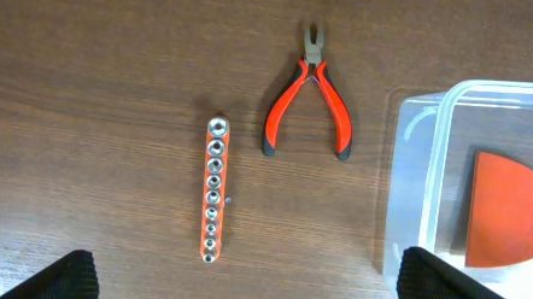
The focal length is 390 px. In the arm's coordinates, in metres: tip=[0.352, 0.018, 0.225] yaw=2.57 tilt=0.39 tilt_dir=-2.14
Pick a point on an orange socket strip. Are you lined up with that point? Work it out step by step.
Orange socket strip: at (218, 135)
Spot straight below the gripper: (249, 153)
Error right in the picture ≈ -0.024 m
Error up in the picture ≈ 0.017 m
Picture right, in the arm's axes = (cos(yaw), sin(yaw)) = (cos(2.57), sin(2.57)) = (-0.841, 0.541)
Picture up, in the arm's axes = (-sin(yaw), cos(yaw)) = (-0.541, -0.841)
Move = error right · picture right + error up · picture up = -0.024 · (-0.841, 0.541) + 0.017 · (-0.541, -0.841) = (0.011, -0.027) m
Target = tip + move = (0.352, 0.018) + (0.011, -0.027) = (0.363, -0.009) m
Distance to move = √(0.011² + (-0.027)²) = 0.029 m
Lined up (within 0.02 m)? 0.029 ≥ 0.02, so no
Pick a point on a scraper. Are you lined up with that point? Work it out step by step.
Scraper: at (523, 218)
Spot straight below the gripper: (249, 153)
Error right in the picture ≈ 0.230 m
Error up in the picture ≈ -0.051 m
Picture right, in the arm's axes = (cos(yaw), sin(yaw)) = (cos(2.57), sin(2.57)) = (-0.841, 0.541)
Picture up, in the arm's axes = (-sin(yaw), cos(yaw)) = (-0.541, -0.841)
Move = error right · picture right + error up · picture up = 0.230 · (-0.841, 0.541) + (-0.051) · (-0.541, -0.841) = (-0.166, 0.167) m
Target = tip + move = (0.352, 0.018) + (-0.166, 0.167) = (0.186, 0.185) m
Distance to move = √((-0.166)² + 0.167²) = 0.235 m
Lined up (within 0.02 m)? 0.235 ≥ 0.02, so no
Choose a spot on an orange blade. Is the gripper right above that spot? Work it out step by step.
Orange blade: at (510, 188)
Spot straight below the gripper: (249, 153)
Error right in the picture ≈ 0.219 m
Error up in the picture ≈ -0.027 m
Picture right, in the arm's axes = (cos(yaw), sin(yaw)) = (cos(2.57), sin(2.57)) = (-0.841, 0.541)
Picture up, in the arm's axes = (-sin(yaw), cos(yaw)) = (-0.541, -0.841)
Move = error right · picture right + error up · picture up = 0.219 · (-0.841, 0.541) + (-0.027) · (-0.541, -0.841) = (-0.170, 0.141) m
Target = tip + move = (0.352, 0.018) + (-0.170, 0.141) = (0.182, 0.159) m
Distance to move = √((-0.170)² + 0.141²) = 0.221 m
Lined up (within 0.02 m)? 0.221 ≥ 0.02, so no
